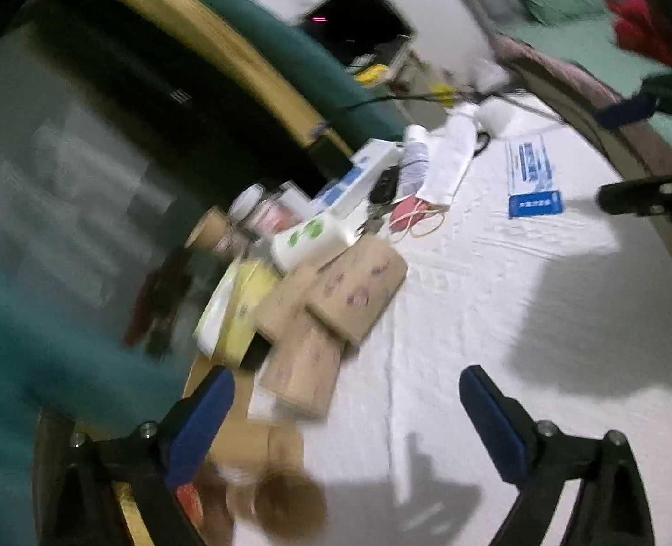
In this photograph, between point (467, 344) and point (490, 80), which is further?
point (490, 80)

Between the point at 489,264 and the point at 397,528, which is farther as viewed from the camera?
the point at 489,264

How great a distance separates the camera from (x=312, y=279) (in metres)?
0.31

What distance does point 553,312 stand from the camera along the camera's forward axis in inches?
6.32

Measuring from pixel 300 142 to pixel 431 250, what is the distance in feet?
2.15

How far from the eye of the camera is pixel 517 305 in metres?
0.18

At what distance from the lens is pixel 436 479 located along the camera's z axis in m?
0.15

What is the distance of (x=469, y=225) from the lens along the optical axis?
0.826ft

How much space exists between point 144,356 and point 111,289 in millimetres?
671

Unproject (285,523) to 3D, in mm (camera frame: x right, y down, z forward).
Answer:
(-46, 211, 171)

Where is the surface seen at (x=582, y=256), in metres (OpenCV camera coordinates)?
(0.187, -0.016, 0.159)

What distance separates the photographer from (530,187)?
221 mm

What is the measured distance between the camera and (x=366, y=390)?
23.8cm

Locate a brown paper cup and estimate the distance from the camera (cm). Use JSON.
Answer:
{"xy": [293, 506], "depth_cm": 19.0}

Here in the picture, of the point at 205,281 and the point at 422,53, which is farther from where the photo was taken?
the point at 422,53

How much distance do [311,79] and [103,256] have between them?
3.025 feet

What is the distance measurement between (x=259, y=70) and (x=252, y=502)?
3.072ft

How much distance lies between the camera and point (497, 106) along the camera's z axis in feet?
0.92
